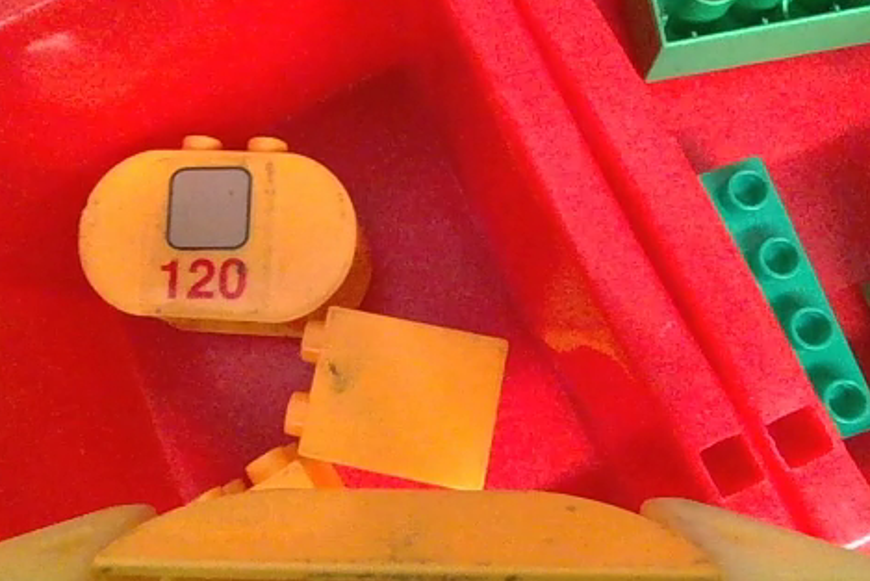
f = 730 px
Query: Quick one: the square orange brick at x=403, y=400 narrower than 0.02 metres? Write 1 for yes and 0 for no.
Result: 0
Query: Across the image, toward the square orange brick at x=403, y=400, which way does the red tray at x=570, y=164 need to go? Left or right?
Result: left
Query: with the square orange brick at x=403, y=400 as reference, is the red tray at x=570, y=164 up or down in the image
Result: up
